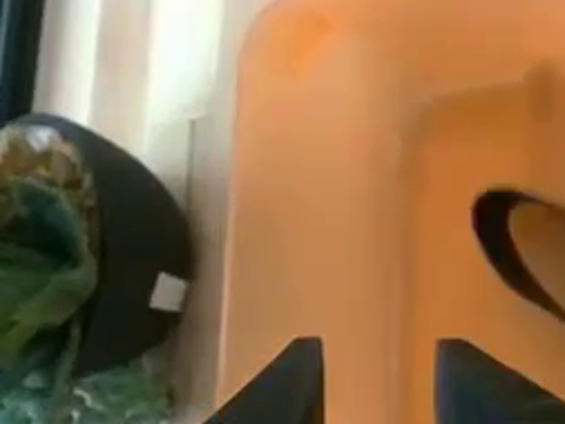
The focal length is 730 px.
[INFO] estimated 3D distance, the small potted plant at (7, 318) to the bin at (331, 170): 10.3 centimeters
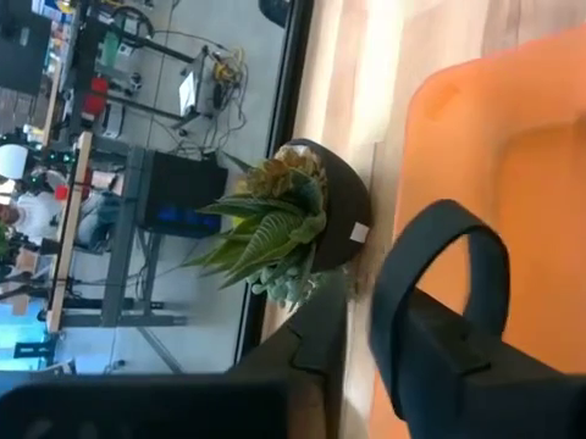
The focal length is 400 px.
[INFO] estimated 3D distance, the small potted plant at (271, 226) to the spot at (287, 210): 1.7 centimeters
